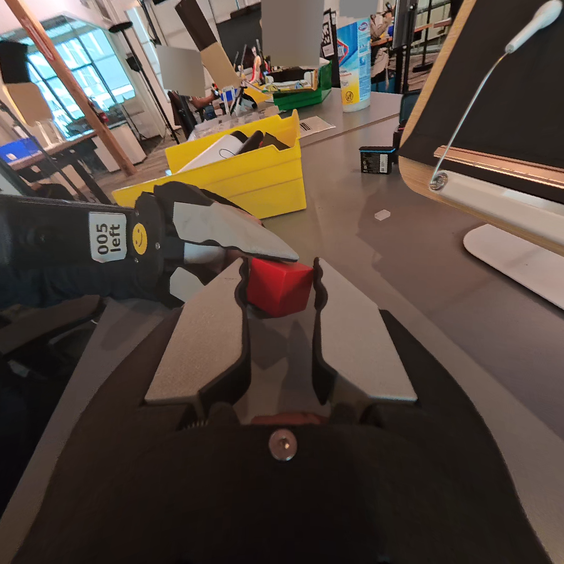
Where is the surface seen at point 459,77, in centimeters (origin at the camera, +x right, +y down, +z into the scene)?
(12.7, -14.6, 16.8)

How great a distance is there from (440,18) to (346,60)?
6.285 m

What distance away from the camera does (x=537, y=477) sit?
119mm

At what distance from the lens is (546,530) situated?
0.107 m

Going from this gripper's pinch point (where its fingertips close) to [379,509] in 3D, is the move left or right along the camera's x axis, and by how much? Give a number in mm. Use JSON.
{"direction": "right", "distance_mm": 18}

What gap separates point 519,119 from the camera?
13.7cm

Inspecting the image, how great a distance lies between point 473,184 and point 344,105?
755 millimetres

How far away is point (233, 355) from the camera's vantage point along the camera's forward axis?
0.074m

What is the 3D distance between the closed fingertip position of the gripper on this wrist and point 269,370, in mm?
99

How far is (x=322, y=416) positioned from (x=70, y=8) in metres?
7.039

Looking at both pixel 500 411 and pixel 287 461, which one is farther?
pixel 500 411

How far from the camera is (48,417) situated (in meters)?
0.319

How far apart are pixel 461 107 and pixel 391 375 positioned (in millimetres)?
202

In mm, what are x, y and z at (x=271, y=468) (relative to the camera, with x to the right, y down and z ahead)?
(-2, 36, 46)

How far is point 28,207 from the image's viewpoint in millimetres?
140

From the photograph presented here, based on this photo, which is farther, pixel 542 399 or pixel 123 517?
pixel 542 399

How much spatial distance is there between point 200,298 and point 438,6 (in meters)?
6.967

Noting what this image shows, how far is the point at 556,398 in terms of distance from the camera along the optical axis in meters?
0.139

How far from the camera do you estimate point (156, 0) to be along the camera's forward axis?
3.622 ft

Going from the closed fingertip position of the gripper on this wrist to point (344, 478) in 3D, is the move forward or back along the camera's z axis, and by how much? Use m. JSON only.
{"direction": "back", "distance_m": 0.108}

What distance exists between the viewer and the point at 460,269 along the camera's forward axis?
220 millimetres

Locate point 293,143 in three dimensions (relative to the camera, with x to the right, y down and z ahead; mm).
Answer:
(24, -276, 470)

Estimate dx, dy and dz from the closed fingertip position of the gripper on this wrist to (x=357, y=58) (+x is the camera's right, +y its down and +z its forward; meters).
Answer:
(0.200, -0.582, 0.477)

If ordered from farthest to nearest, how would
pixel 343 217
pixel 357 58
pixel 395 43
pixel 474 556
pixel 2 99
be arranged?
1. pixel 2 99
2. pixel 395 43
3. pixel 357 58
4. pixel 343 217
5. pixel 474 556

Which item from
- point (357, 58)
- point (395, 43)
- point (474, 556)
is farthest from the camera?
point (395, 43)

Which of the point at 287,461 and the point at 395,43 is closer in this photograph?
the point at 287,461

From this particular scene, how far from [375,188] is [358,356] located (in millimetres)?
357
